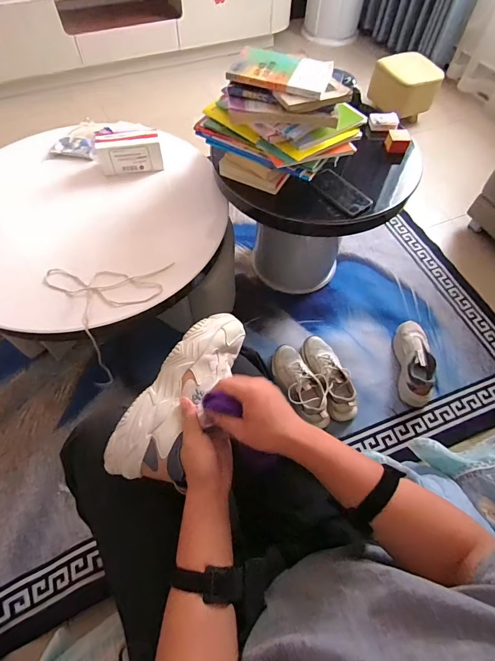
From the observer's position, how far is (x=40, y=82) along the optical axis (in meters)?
1.953

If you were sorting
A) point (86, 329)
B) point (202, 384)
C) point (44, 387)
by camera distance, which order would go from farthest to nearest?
point (44, 387), point (86, 329), point (202, 384)

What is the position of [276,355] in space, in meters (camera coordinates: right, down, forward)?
(0.095, 0.083, 1.175)

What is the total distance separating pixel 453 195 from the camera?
162.8 centimetres

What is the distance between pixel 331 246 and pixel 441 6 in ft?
5.598

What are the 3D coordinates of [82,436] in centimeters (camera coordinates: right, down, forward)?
(-26.4, 17.0, 57.5)

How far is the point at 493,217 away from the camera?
144.2cm

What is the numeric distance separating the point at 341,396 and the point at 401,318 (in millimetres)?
454

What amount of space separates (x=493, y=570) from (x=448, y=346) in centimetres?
108.5

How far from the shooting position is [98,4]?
1937 millimetres

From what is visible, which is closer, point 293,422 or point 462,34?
point 293,422

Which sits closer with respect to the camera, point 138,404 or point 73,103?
point 138,404

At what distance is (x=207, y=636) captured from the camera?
395mm

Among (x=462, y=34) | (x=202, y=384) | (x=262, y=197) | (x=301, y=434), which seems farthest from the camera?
(x=462, y=34)

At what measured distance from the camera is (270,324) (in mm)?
1285

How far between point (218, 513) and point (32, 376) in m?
0.980

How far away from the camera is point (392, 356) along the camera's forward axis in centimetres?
123.7

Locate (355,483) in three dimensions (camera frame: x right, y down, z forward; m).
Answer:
(0.132, 0.187, 0.437)

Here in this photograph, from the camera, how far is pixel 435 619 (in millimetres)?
283

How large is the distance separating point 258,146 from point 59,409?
941 mm

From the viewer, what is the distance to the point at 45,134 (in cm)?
112.0

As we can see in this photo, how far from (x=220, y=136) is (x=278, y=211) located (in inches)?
9.05

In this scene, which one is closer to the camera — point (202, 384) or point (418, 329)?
point (202, 384)
